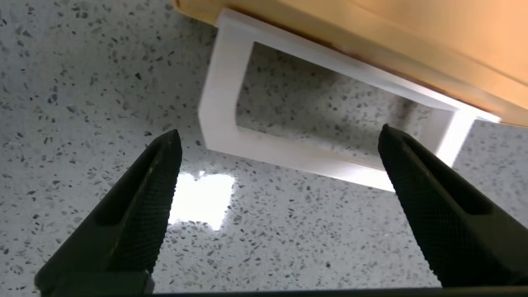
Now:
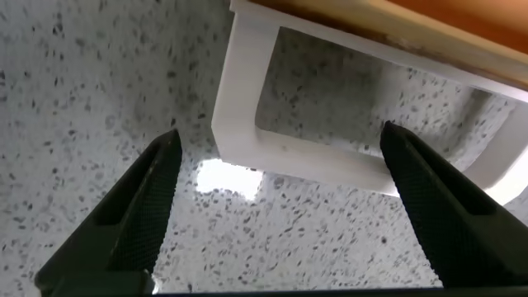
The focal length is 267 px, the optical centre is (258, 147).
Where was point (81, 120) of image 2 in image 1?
[65, 172]
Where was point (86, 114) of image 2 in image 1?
[70, 166]
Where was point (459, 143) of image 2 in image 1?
hidden
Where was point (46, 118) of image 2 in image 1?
[33, 170]
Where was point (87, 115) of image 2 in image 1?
[72, 167]
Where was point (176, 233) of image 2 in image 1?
hidden
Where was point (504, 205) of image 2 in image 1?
hidden
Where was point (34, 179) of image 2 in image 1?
[14, 225]
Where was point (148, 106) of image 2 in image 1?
[127, 159]
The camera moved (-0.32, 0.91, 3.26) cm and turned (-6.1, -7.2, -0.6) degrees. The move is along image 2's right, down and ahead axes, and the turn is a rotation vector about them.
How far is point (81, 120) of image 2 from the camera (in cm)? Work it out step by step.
Same point in image 1: (65, 172)
Lens distortion: small
Corrected for the turn = (65, 172) rotated by (6.1, 7.2, 0.6) degrees = (113, 141)
Disparity in x = 113 - 81 = 32 px
Pixels from centre = 113 - 258 = -145 px
Depth = (focal length * move right - pixels from centre * move ahead) / disparity = (267 * (-0.32) - (-145) * 3.26) / 32 = (-85.44 - (-472.7)) / 32 = 387.26 / 32 = 12.1 cm
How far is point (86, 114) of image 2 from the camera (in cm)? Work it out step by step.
Same point in image 1: (70, 166)
Lens distortion: small
Corrected for the turn = (70, 166) rotated by (6.1, 7.2, 0.6) degrees = (117, 135)
Disparity in x = 117 - 86 = 31 px
Pixels from centre = 117 - 258 = -141 px
Depth = (focal length * move right - pixels from centre * move ahead) / disparity = (267 * (-0.32) - (-141) * 3.26) / 31 = (-85.44 - (-459.66)) / 31 = 374.22 / 31 = 12.1 cm
